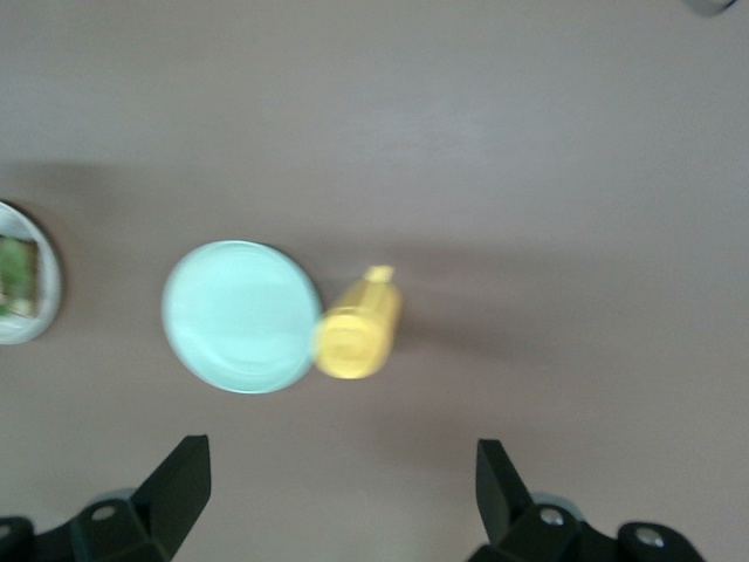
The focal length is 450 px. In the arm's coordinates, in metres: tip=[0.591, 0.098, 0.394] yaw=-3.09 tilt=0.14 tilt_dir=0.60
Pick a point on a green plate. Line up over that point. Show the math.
Green plate: pixel (241, 317)
Spot straight below the gripper: (405, 270)
Offset right in the image: about -0.209 m
Offset up in the image: about -0.062 m
Image right, in the arm's axes = (cos(yaw), sin(yaw)) = (cos(-3.09), sin(-3.09)) = (-0.999, -0.052)
Image up, in the arm's axes = (-sin(yaw), cos(yaw)) = (0.052, -0.999)
Move = offset right * image right + offset up * image up = -0.209 * (-0.999, -0.052) + (-0.062) * (0.052, -0.999) = (0.206, 0.073) m
Target = tip + move = (0.591, 0.098) + (0.206, 0.073) = (0.797, 0.171) m
Length of the move = sqrt(0.206^2 + 0.073^2) = 0.219 m
Lined up before the move (within 0.02 m)? 0.219 >= 0.02, so no
